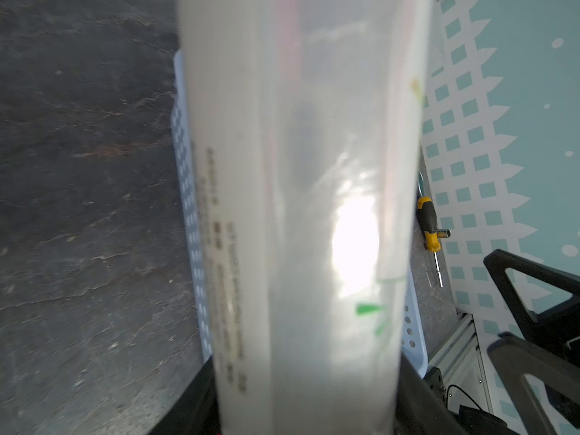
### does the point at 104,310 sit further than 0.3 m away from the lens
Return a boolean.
False

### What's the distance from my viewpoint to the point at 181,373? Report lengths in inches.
9.0 in

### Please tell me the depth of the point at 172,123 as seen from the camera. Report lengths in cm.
24.8 cm

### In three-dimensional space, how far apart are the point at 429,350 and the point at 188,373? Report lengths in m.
0.443 m

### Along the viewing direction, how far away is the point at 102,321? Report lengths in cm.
20.4 cm

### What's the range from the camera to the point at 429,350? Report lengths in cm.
46.1 cm

